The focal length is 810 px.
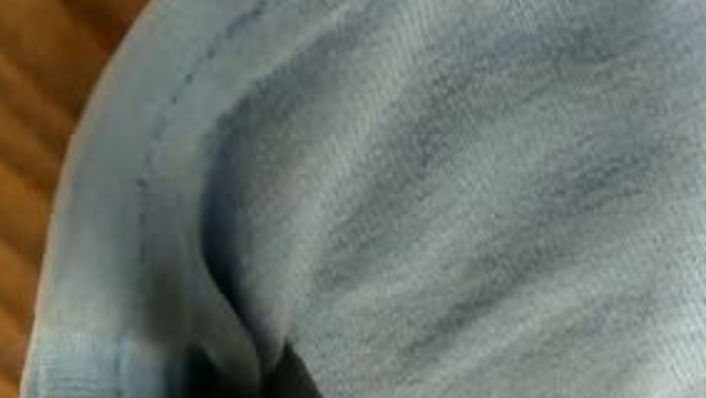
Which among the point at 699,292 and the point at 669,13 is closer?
the point at 669,13

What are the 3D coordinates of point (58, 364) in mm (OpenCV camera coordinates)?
(-34, 19, 93)

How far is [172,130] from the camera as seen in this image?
0.080 meters

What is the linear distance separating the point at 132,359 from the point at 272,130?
33 millimetres

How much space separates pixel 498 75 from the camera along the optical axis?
8.4cm

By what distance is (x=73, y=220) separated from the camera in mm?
83

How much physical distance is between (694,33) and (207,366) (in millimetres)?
61

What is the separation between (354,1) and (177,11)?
0.055 feet

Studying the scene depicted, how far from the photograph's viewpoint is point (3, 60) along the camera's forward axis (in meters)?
0.074

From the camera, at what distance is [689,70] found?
0.281 feet

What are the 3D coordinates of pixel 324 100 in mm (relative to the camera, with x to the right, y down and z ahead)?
(-3, -10, 82)

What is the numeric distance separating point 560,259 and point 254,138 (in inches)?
1.53

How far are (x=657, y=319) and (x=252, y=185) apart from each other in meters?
0.053

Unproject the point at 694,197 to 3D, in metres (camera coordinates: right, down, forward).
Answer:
(0.037, 0.000, 0.094)

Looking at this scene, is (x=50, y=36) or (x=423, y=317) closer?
(x=50, y=36)

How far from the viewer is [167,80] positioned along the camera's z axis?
0.077m

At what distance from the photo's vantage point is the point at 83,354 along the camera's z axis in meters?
0.093

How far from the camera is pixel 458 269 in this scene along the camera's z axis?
0.096 metres

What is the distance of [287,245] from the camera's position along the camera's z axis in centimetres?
9.0

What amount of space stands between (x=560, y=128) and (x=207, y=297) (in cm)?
4.3
